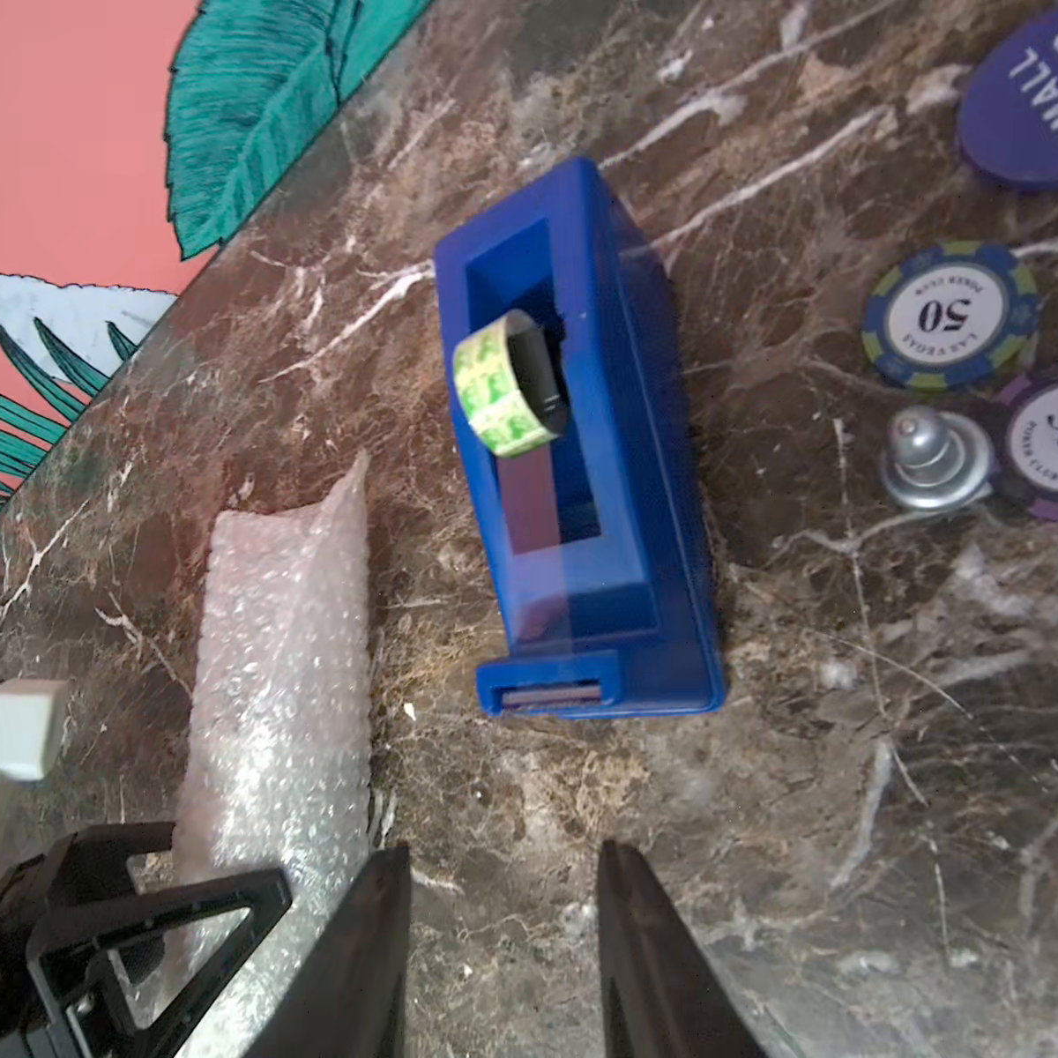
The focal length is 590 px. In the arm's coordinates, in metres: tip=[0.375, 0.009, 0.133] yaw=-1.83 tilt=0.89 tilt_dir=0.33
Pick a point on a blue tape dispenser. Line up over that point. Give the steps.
Blue tape dispenser: pixel (648, 475)
Going straight down, the gripper lands at: (703, 791)
Gap right in the picture ≈ 0.004 m
Gap up in the picture ≈ 0.084 m
Picture right, in the arm's axes = (cos(yaw), sin(yaw)) = (cos(-1.83), sin(-1.83)) = (-0.256, -0.967)
Picture up, in the arm's axes = (-sin(yaw), cos(yaw)) = (0.967, -0.256)
Move = gap right × picture right + gap up × picture up = 0.004 × (-0.256, -0.967) + 0.084 × (0.967, -0.256) = (0.080, -0.025) m
Goal = tip + move = (0.375, 0.009) + (0.080, -0.025) = (0.455, -0.016) m
Distance to move = √(0.080² + (-0.025)²) = 0.084 m
Lined up to begin with (within 0.02 m)? 0.084 ≥ 0.02, so no
